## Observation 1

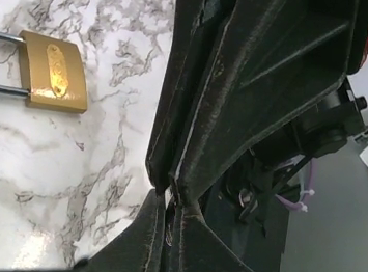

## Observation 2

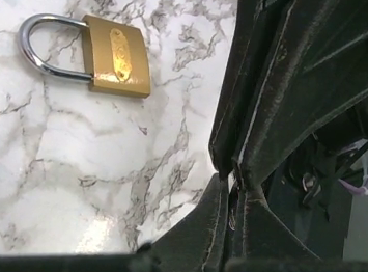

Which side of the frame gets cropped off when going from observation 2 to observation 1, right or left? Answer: Left.
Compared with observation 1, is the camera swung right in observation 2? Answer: No.
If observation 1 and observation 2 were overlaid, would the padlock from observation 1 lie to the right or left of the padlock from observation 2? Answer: Left.
